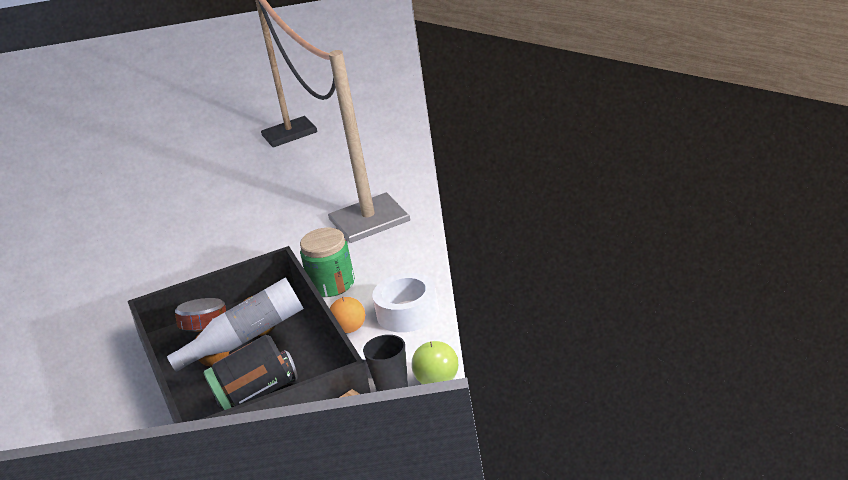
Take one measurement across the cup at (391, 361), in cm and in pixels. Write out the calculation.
True span ~ 5.8 cm
Edge pixels: (368, 365), (405, 359)
Span in the image = sqrt((405 - 368)**2 + (365 - 359)**2) = 37 px
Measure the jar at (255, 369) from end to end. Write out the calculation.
True span ~ 11.9 cm
Edge pixels: (213, 393), (281, 355)
Span in the image = sqrt((281 - 213)**2 + (393 - 355)**2) = 78 px
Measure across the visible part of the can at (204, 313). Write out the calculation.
True span ~ 8.3 cm
Edge pixels: (176, 319), (225, 310)
Span in the image = sqrt((225 - 176)**2 + (319 - 310)**2) = 50 px
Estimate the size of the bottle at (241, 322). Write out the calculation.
True span ~ 22.9 cm
Edge pixels: (171, 363), (294, 293)
Span in the image = sqrt((294 - 171)**2 + (363 - 293)**2) = 142 px
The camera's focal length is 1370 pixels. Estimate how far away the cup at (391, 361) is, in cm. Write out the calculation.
Distance = focal length * true span / span in the image = 1370 * 5.8 / 37 = 214.8 cm
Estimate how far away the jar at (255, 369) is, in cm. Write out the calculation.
Distance = focal length * true span / span in the image = 1370 * 11.9 / 78 = 209.0 cm
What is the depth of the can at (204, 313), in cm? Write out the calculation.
Distance = focal length * true span / span in the image = 1370 * 8.3 / 50 = 227.4 cm
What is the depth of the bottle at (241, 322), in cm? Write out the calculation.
Distance = focal length * true span / span in the image = 1370 * 22.9 / 142 = 220.9 cm
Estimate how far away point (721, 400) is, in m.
3.472
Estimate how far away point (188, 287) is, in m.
2.409
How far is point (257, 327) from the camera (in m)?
2.233
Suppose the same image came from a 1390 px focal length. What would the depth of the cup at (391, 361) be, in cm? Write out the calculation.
Distance = focal length * true span / span in the image = 1390 * 5.8 / 37 = 217.9 cm
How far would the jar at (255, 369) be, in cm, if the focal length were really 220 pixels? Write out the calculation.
Distance = focal length * true span / span in the image = 220 * 11.9 / 78 = 33.6 cm
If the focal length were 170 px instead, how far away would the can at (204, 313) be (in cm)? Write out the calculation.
Distance = focal length * true span / span in the image = 170 * 8.3 / 50 = 28.2 cm
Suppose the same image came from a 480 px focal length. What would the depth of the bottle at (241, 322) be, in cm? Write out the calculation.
Distance = focal length * true span / span in the image = 480 * 22.9 / 142 = 77.4 cm
